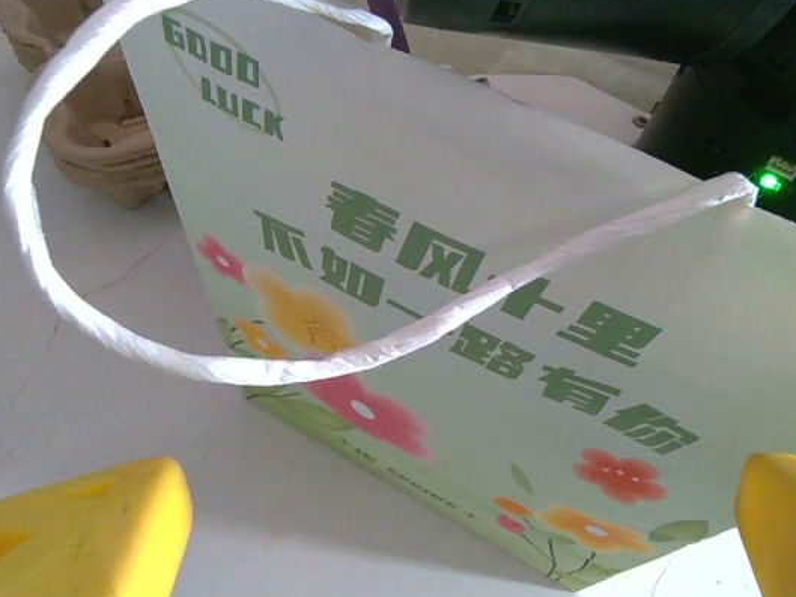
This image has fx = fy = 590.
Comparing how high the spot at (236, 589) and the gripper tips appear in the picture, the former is lower.
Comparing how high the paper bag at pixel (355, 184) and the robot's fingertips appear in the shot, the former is higher.
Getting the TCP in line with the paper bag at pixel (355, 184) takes 2.5 centimetres left and 2.9 centimetres up.
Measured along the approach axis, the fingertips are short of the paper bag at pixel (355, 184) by 6.5 centimetres.
